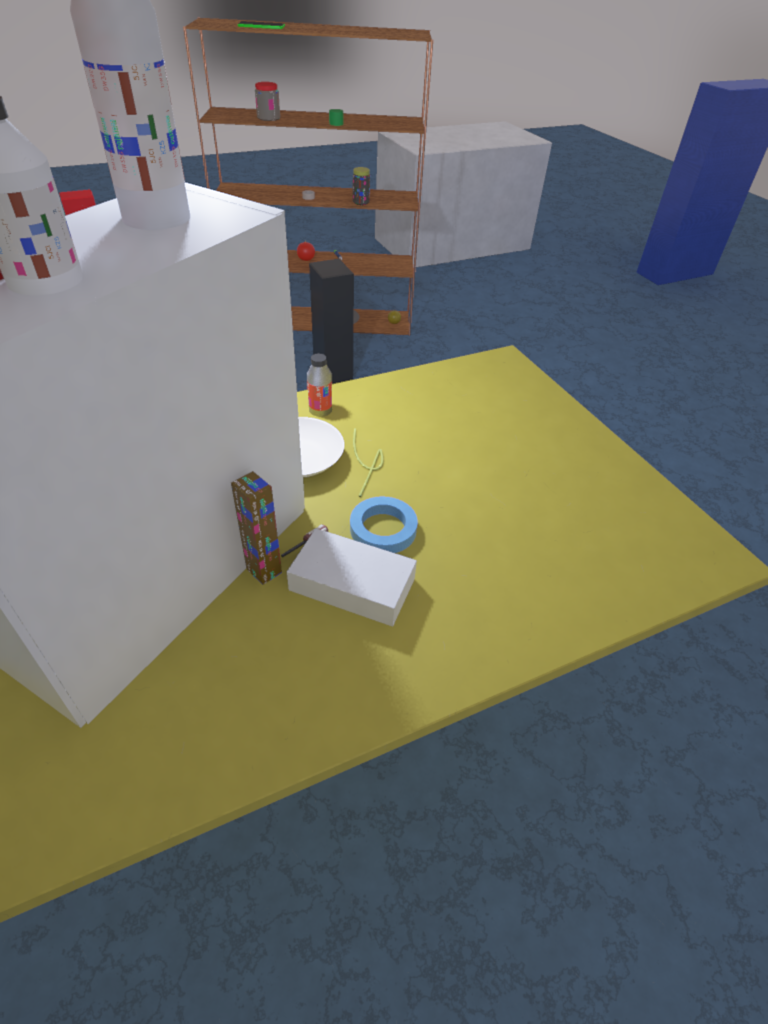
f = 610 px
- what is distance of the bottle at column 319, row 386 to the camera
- 123.4cm
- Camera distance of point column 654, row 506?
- 113.4cm
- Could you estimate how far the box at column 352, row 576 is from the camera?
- 92.8cm
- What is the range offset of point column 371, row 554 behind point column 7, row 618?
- 34.0cm
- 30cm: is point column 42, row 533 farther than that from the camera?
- yes
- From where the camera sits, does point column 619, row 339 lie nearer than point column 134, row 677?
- no
